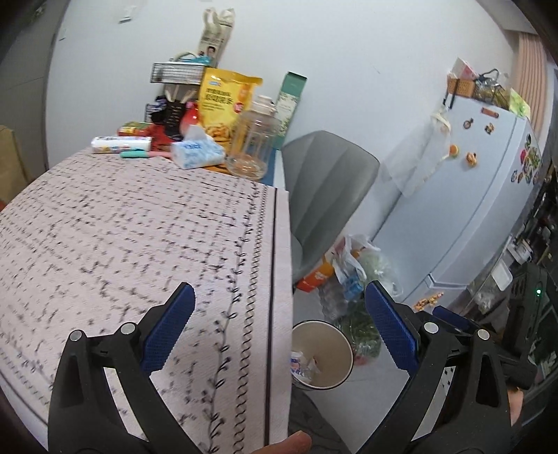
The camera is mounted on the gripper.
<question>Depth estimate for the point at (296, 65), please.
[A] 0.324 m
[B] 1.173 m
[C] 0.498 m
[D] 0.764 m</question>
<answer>[D]</answer>
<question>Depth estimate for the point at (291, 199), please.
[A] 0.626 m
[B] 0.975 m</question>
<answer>[B]</answer>
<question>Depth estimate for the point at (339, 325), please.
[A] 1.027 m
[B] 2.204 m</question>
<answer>[A]</answer>
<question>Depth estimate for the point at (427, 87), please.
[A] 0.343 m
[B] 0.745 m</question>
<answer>[B]</answer>
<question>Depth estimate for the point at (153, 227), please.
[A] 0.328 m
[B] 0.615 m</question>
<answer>[A]</answer>
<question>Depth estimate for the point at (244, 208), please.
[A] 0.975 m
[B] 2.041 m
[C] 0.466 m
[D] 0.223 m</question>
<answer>[C]</answer>
